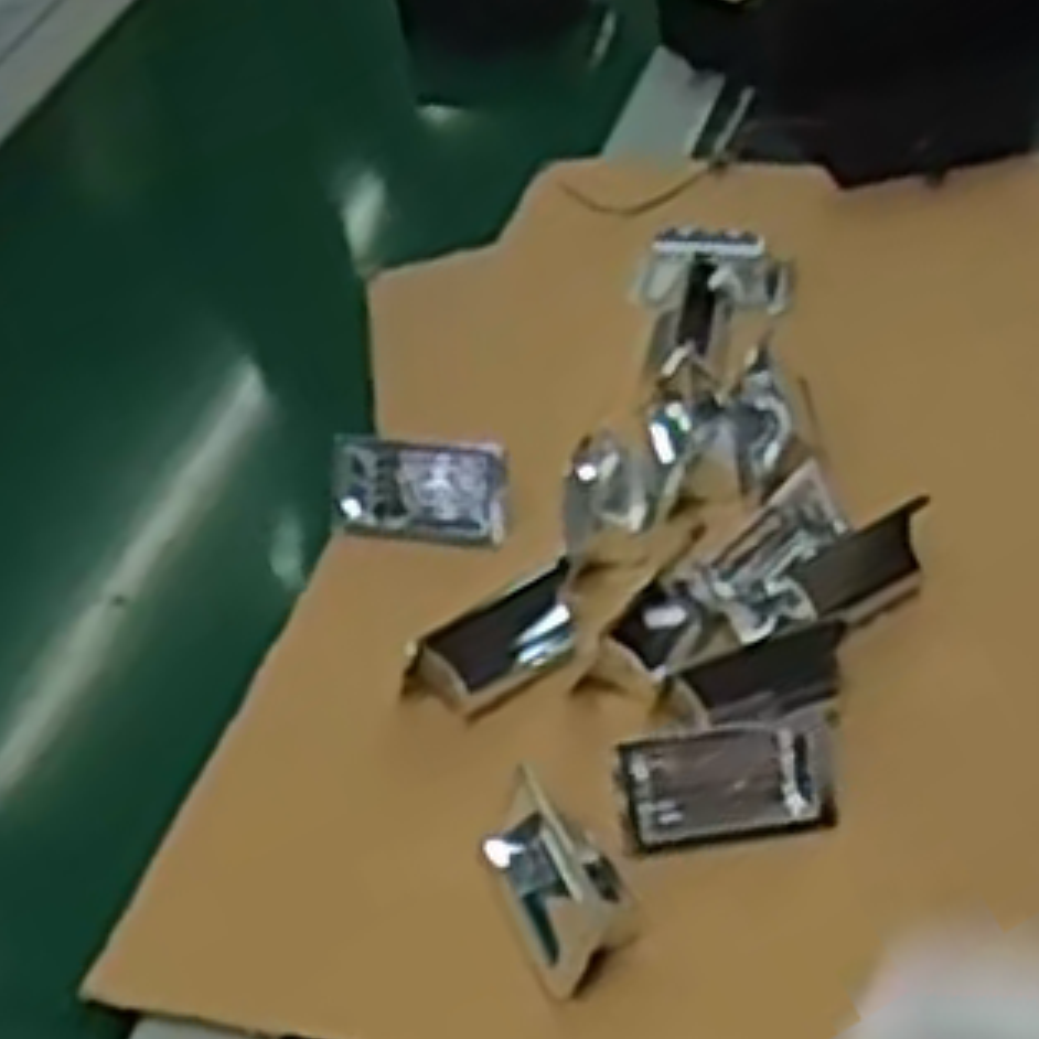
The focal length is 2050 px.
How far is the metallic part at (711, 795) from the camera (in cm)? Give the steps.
Endpoints: (620, 795), (830, 766)
Physical size ≈ 6.4 cm
Size in pixels = √((830 - 620)² + (795 - 766)²) = 212 px
Distance = focal length × physical size / size in pixels = 2050 × 6.4 / 212 = 61.9 cm
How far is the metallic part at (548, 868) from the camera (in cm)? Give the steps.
Endpoints: (518, 771), (604, 954)
Physical size ≈ 5.8 cm
Size in pixels = √((604 - 518)² + (954 - 771)²) = 202 px
Distance = focal length × physical size / size in pixels = 2050 × 5.8 / 202 = 58.9 cm
